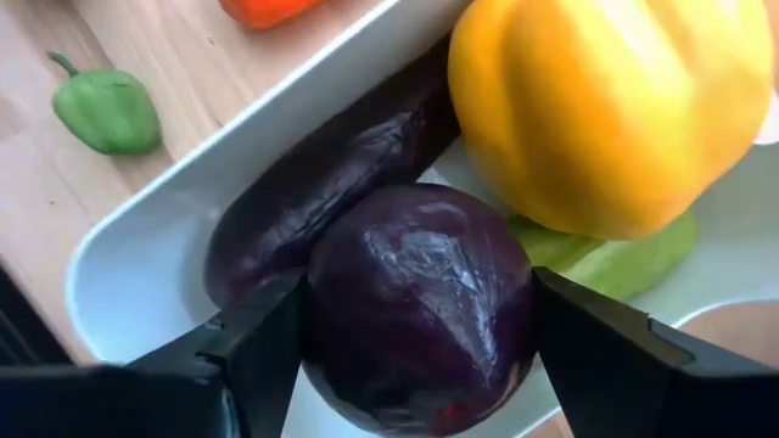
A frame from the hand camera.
**Where does the eggplant at pixel (309,183) sit relative to the end effector, in its frame, along all three axes? (in cm) Reply in plain English.**
4 cm left, 2 cm up and 3 cm forward from the fingertips.

**What's the distance from my viewpoint to the round dark purple vegetable at pixel (419,303)? (in cm) Answer in a sentence.**
The depth is 8 cm.

